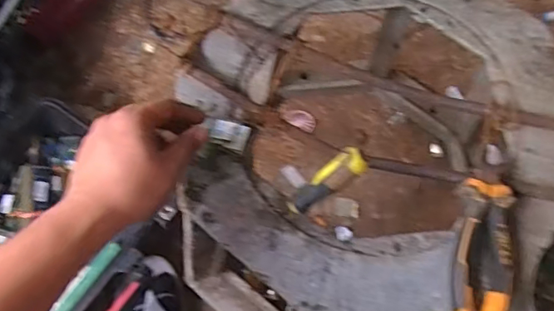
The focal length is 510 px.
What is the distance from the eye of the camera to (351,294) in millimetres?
441

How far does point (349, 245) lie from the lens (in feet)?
1.516

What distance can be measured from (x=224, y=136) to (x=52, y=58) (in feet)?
1.875

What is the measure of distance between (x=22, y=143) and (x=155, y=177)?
20.39 inches

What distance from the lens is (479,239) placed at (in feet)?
1.463

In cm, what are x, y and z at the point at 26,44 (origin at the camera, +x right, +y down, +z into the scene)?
(-44.7, -19.8, 90.5)

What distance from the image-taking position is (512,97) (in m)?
0.511

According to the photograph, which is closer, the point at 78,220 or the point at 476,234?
the point at 78,220

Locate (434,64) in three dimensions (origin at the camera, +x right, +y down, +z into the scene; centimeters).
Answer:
(29.4, -17.0, 94.6)

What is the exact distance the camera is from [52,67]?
0.908 m

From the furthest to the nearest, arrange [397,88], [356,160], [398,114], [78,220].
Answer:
1. [398,114]
2. [397,88]
3. [356,160]
4. [78,220]

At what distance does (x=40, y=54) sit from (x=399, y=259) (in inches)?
30.63

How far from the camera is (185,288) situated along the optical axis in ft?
2.543

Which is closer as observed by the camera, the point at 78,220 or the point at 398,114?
the point at 78,220

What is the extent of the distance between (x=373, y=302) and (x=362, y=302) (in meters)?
0.010

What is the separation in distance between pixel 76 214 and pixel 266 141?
526mm

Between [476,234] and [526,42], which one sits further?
[526,42]

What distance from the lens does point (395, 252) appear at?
0.459 meters

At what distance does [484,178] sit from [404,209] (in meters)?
0.390

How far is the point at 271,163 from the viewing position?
0.853 meters

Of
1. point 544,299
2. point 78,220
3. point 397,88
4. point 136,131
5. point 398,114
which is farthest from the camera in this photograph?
point 398,114

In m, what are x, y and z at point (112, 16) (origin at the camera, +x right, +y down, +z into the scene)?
(-0.312, -0.265, 0.963)

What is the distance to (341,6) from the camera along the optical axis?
56.1 cm
